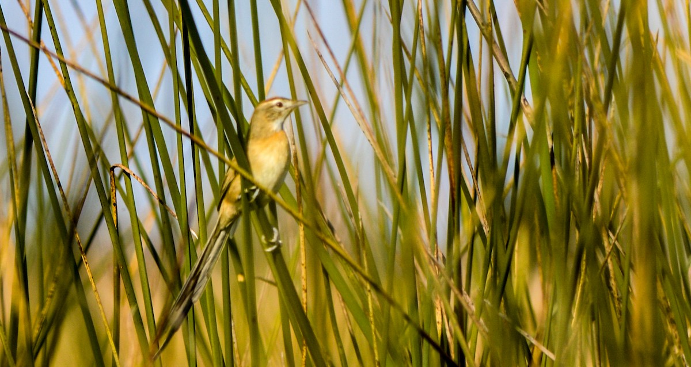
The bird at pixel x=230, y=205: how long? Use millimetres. The real-world length of the bird at pixel x=230, y=205 comes to approximately 168 millimeters.
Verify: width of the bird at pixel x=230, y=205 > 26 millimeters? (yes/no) Yes
